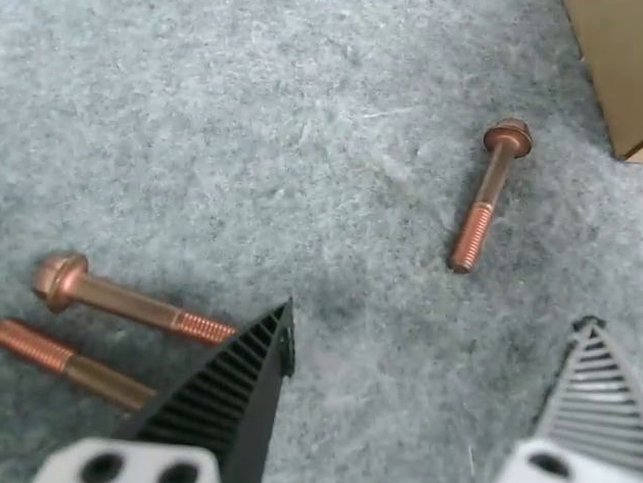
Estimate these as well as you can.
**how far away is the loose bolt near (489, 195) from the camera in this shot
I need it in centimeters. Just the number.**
19.3

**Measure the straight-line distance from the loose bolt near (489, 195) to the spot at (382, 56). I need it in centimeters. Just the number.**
9.0

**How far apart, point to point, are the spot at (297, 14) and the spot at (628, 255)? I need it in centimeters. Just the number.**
19.1

